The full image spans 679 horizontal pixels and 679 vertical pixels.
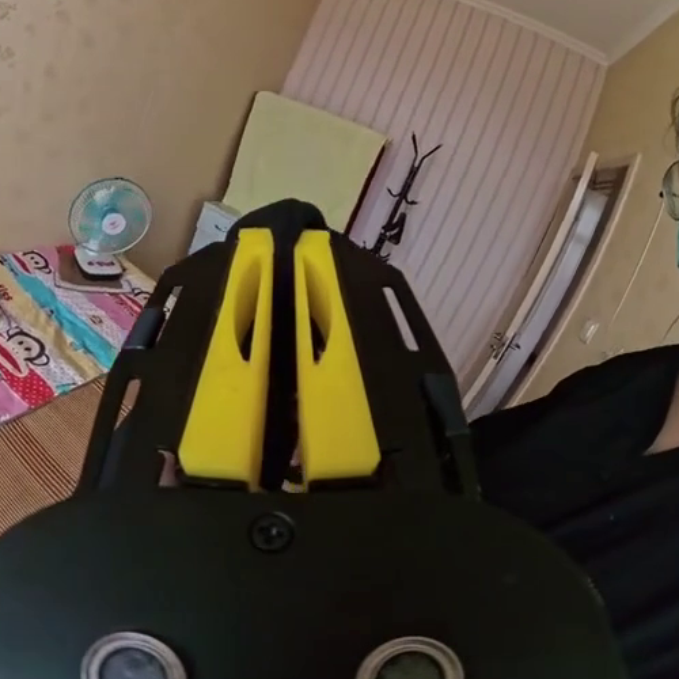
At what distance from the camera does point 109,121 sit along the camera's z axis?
1338 millimetres

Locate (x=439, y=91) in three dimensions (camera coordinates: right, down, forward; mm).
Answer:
(775, -1703, 2298)

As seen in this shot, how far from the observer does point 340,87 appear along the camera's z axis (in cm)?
239.6

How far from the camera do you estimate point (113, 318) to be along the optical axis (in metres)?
1.37

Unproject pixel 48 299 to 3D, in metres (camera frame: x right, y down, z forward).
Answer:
(-1.130, -0.094, 1.222)

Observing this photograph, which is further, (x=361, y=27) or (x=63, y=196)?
(x=361, y=27)

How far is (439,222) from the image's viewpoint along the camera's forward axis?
258.2cm

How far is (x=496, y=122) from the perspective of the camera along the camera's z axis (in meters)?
2.31

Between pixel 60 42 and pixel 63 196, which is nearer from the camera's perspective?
pixel 60 42

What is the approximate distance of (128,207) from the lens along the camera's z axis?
4.566 feet

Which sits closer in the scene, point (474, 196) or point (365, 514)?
point (365, 514)

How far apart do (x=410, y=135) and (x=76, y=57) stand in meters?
2.17

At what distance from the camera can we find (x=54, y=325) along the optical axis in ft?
3.79

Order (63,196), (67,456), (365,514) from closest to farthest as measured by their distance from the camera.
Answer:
(365,514), (67,456), (63,196)

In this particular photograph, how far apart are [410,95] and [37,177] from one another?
2.43 m

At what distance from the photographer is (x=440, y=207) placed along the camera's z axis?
8.355ft

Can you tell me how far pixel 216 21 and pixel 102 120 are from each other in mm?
884

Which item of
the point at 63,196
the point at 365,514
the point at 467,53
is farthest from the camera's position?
the point at 467,53

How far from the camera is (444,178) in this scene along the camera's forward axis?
247.9 cm

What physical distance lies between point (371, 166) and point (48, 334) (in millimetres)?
2084

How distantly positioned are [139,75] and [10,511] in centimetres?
179.3

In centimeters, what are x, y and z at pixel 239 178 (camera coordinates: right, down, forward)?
(-70.8, -113.1, 248.6)

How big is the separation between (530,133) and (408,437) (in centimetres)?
296.6
